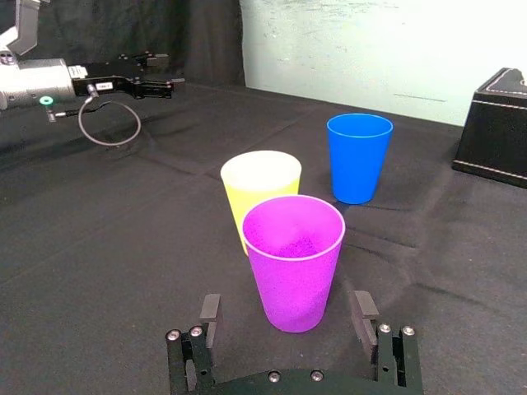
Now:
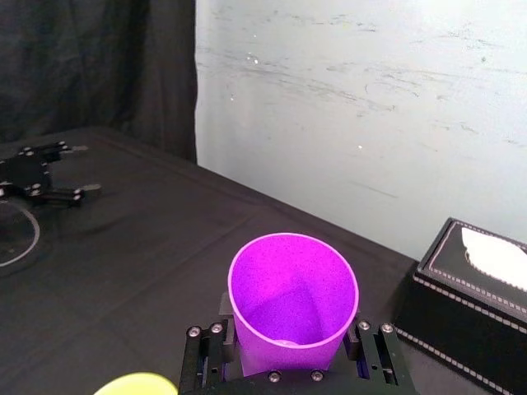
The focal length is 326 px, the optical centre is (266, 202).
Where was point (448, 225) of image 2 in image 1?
[502, 71]
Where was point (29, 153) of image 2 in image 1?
[125, 58]
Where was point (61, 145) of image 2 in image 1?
[146, 53]
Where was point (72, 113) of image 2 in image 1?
hidden
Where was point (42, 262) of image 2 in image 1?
[145, 150]
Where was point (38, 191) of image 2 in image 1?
[139, 81]
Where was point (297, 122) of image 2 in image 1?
[340, 44]
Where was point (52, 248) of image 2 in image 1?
[149, 142]
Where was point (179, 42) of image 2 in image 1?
out of view
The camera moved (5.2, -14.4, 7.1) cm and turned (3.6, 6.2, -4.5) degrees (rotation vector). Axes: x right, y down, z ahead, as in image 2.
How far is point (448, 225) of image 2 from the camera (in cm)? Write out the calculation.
In image 1: (502, 71)
Lens distortion: small
Corrected for the turn = (502, 71) rotated by (-3.6, -6.2, 4.5) degrees = (456, 118)
Disparity in y = 118 - 225 = -107 px
Pixels from centre = 118 - 202 = -84 px
Depth = (focal length · move down - pixels from centre · move ahead) / disparity = (326 · (-14.4) - (-84) · 7.1) / (-107) = (-4694.4 - (-596.4)) / (-107) = -4098 / (-107) = 38.3 cm
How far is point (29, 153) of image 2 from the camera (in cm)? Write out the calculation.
In image 1: (125, 58)
Lens distortion: small
Corrected for the turn = (125, 58) rotated by (-3.6, -6.2, 4.5) degrees = (97, 63)
Disparity in y = 63 - 153 = -90 px
Pixels from centre = 63 - 202 = -139 px
Depth = (focal length · move down - pixels from centre · move ahead) / disparity = (326 · (-14.4) - (-139) · 7.1) / (-90) = (-4694.4 - (-986.9)) / (-90) = -3707.5 / (-90) = 41.2 cm
